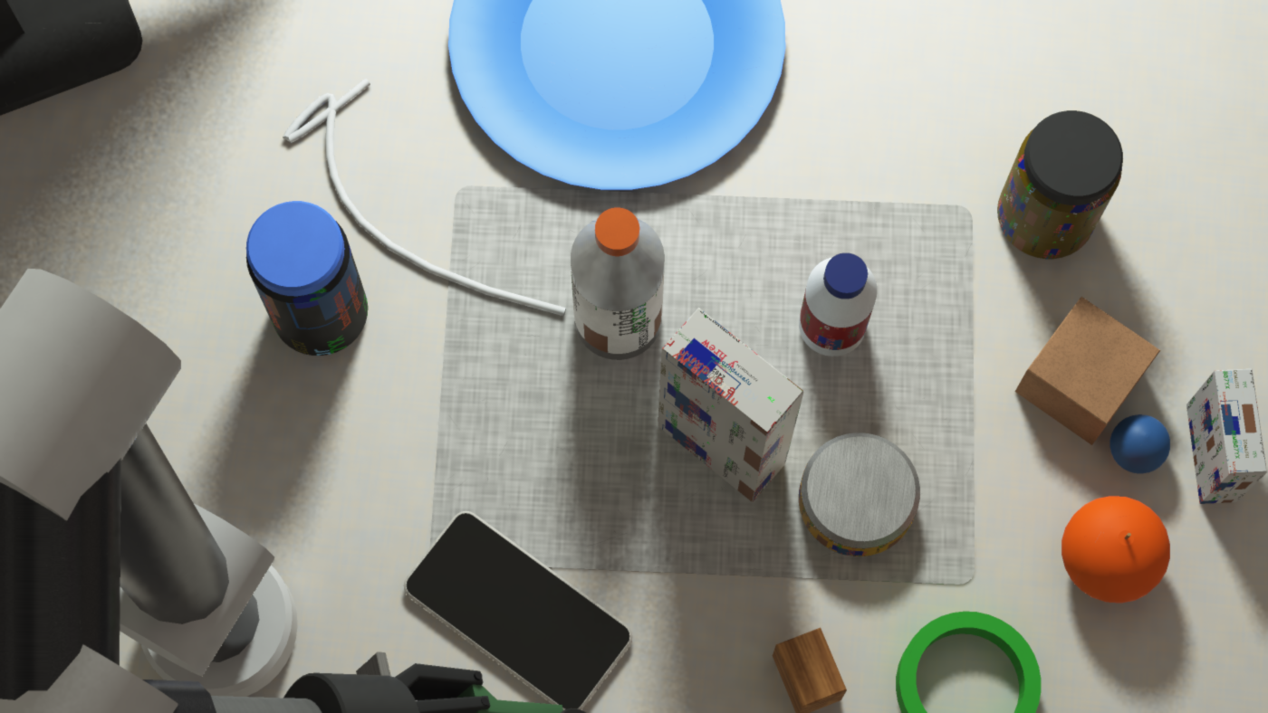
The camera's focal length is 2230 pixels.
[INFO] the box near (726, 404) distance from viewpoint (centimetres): 146
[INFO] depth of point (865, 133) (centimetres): 171
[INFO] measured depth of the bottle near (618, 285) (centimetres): 152
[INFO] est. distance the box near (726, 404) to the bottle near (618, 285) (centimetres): 12
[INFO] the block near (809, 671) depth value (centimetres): 154
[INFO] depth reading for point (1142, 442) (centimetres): 159
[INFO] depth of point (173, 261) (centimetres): 167
